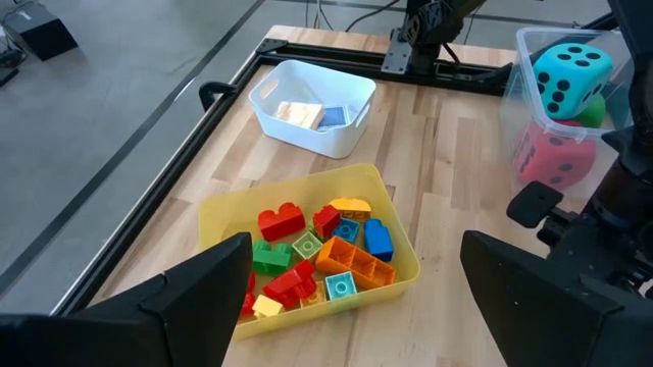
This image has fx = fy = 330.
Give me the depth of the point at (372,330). 40 cm
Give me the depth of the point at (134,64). 247 cm
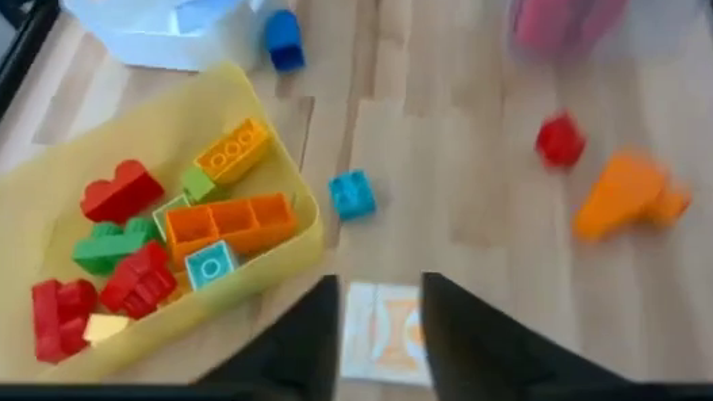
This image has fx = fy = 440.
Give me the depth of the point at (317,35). 48 cm
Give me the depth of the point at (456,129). 40 cm
